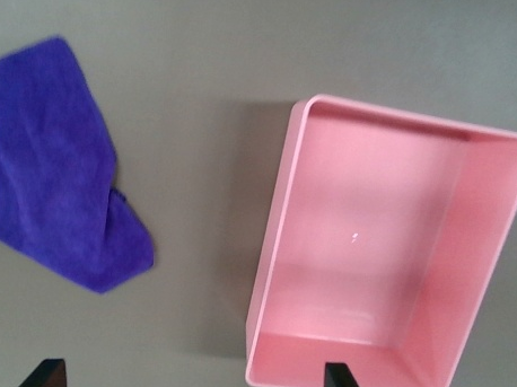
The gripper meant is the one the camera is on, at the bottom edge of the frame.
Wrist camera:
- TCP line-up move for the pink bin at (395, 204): 218 mm right, 25 mm up.
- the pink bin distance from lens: 531 mm.
